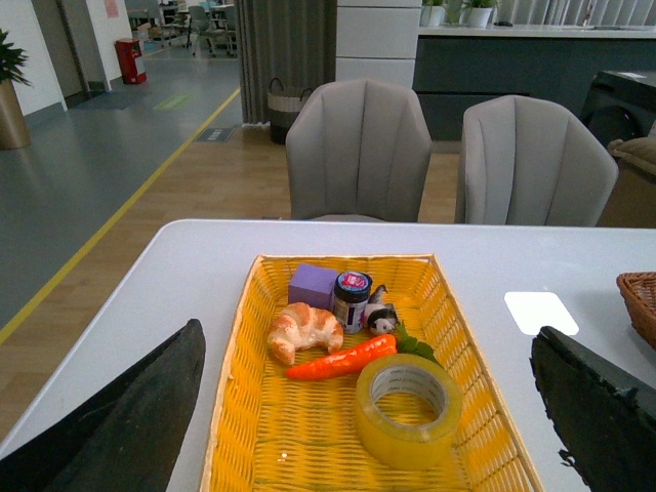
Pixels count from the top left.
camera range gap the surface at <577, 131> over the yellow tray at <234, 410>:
28.4 inches
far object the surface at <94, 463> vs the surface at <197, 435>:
the surface at <197, 435>
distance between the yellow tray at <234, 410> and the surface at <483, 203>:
37.7 inches
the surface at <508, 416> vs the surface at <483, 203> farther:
the surface at <483, 203>
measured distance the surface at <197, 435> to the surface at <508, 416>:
12.6 inches
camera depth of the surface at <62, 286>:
71.7 inches
